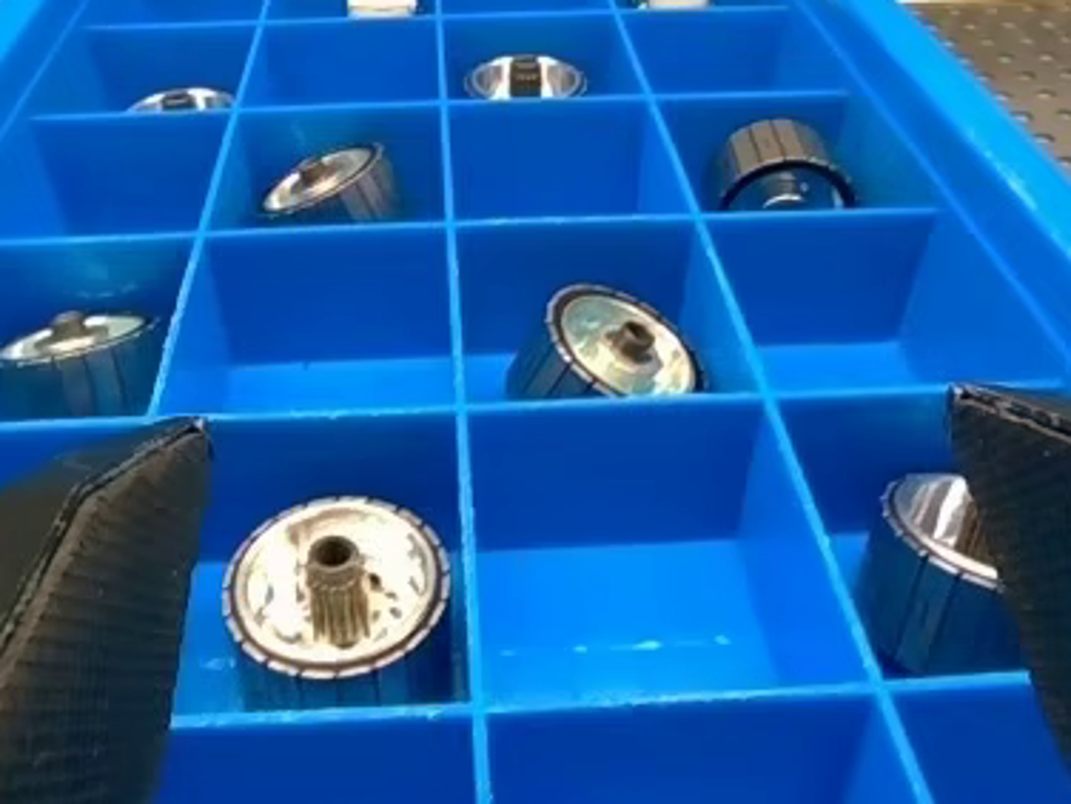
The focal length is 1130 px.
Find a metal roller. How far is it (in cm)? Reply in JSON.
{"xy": [337, 585], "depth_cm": 17.3}
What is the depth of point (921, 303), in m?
0.254
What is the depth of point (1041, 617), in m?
0.089
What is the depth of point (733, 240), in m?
0.249
